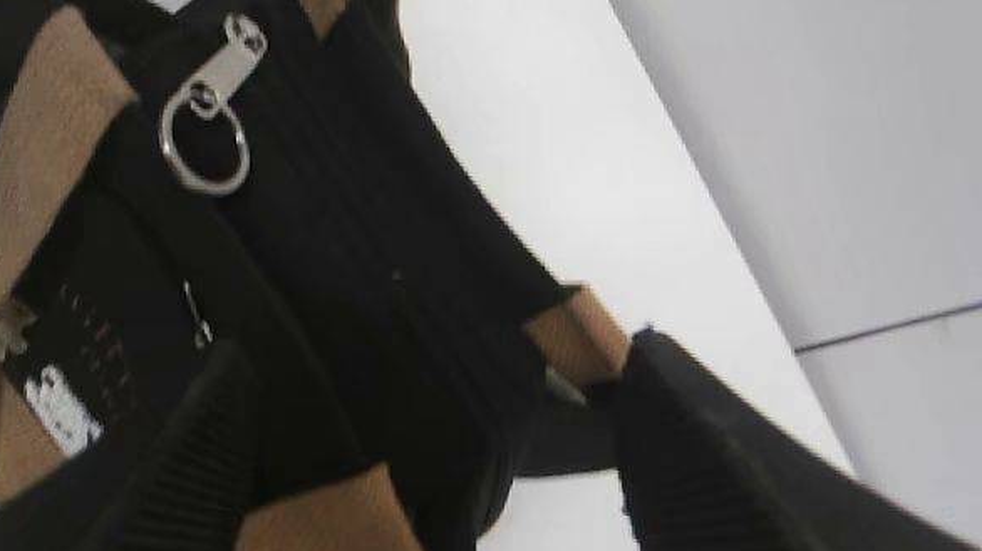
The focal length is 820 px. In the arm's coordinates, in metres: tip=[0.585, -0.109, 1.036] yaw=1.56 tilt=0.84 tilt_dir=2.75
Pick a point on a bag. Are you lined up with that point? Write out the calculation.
Bag: at (213, 206)
Where the gripper would land, going straight down: (305, 448)
Offset right in the picture ≈ -0.025 m
Offset up in the picture ≈ 0.053 m
Picture right, in the arm's axes = (cos(yaw), sin(yaw)) = (cos(1.56), sin(1.56)) = (0.011, 1.000)
Picture up, in the arm's axes = (-sin(yaw), cos(yaw)) = (-1.000, 0.011)
Move = offset right * picture right + offset up * picture up = -0.025 * (0.011, 1.000) + 0.053 * (-1.000, 0.011) = (-0.053, -0.024) m
Goal = tip + move = (0.585, -0.109) + (-0.053, -0.024) = (0.532, -0.133) m
Distance to move = sqrt((-0.053)^2 + (-0.024)^2) = 0.058 m
Lined up (within 0.02 m)? 0.058 >= 0.02, so no
